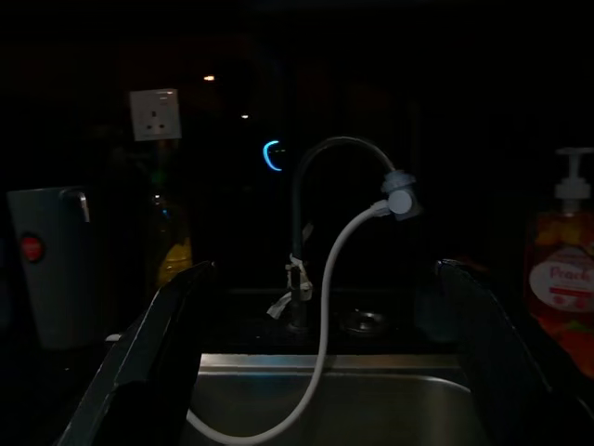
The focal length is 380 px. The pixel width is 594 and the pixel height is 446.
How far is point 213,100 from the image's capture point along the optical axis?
0.60 metres

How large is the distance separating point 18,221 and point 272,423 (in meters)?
0.45

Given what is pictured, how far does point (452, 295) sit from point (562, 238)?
405mm

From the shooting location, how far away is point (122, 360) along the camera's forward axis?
67 millimetres

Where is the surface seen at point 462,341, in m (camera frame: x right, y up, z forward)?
(0.040, -0.030, 0.089)

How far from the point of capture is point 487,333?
0.257 ft

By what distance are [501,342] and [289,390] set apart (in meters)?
0.49

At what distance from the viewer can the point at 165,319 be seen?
0.07 meters

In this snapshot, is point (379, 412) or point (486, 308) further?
point (379, 412)

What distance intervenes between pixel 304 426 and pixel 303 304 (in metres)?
0.16

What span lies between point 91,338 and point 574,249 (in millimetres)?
631

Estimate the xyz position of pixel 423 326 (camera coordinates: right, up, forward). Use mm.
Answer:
(189, -161, 546)

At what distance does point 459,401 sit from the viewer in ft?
1.54

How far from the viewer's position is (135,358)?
0.220 feet

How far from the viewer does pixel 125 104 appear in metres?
0.60

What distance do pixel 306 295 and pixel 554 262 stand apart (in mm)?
301

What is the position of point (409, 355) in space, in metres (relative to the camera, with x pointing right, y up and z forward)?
(0.161, -0.194, 0.521)

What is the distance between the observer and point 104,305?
0.55m

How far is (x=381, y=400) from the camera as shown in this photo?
504mm

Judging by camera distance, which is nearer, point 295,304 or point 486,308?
point 486,308
